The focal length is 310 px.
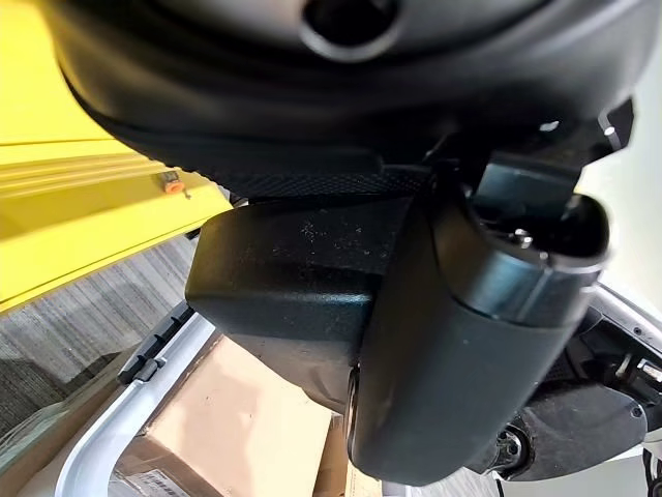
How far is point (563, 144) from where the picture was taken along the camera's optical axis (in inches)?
2.16

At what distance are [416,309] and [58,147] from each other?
28.1 cm

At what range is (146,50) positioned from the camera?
1.86 inches

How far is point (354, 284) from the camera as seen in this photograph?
0.236 ft

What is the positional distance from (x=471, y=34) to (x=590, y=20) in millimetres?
16

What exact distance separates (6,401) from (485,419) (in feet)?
2.679

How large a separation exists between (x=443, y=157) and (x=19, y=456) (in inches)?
24.08

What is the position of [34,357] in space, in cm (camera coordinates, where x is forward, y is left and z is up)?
(60.0, 60.1, -18.2)

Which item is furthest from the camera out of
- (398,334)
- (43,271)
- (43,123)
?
(43,271)

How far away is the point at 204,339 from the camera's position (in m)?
0.308

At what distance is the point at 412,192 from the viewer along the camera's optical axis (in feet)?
0.225

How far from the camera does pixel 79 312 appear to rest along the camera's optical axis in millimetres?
686

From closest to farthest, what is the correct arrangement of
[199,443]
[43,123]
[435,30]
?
[435,30] → [43,123] → [199,443]

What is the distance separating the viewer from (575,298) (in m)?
0.050

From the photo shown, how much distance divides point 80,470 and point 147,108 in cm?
27.1

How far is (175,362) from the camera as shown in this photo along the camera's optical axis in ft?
0.902

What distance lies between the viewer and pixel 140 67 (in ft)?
0.161

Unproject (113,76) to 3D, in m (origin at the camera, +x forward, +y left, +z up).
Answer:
(0.050, 0.038, 0.030)

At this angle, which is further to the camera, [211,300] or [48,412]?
[48,412]

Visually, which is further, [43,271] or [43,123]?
[43,271]

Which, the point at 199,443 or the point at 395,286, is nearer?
the point at 395,286

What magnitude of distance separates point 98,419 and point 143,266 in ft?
2.394

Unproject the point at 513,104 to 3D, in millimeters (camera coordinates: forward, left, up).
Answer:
(51, -27, 26)
